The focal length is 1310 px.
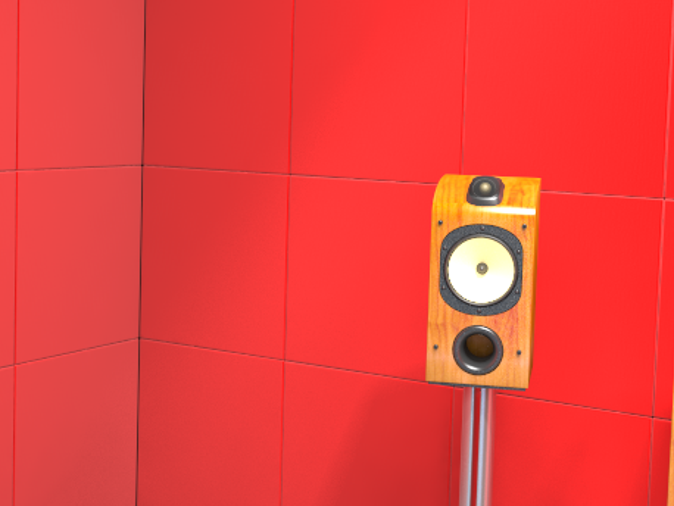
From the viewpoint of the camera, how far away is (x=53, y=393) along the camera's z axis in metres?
3.47

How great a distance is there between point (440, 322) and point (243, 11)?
126 cm

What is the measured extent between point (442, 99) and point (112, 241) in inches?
40.9

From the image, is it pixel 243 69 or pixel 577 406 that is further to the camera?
pixel 243 69

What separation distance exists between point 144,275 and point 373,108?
884 millimetres

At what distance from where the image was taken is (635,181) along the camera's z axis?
298 centimetres

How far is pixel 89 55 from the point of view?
3471mm

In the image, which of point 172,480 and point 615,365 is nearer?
point 615,365

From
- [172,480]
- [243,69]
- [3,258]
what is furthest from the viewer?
[172,480]

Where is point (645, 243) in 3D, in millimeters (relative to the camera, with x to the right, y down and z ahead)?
(698, -22, 2978)

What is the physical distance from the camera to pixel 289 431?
3522mm

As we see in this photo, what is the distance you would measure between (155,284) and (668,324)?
1473mm

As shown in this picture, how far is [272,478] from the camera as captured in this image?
11.7 ft

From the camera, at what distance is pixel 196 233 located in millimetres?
3626

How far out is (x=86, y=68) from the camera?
347cm

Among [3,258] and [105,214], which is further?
[105,214]

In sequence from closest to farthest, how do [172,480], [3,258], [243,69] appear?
[3,258], [243,69], [172,480]

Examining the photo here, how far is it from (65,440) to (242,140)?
94 centimetres

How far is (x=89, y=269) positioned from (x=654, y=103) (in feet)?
5.13

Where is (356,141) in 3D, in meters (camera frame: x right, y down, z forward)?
(0.05, -0.29, 3.34)

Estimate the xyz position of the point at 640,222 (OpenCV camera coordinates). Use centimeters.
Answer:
(69, -7, 298)

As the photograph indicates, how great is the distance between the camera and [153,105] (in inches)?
144

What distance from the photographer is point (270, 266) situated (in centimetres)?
351
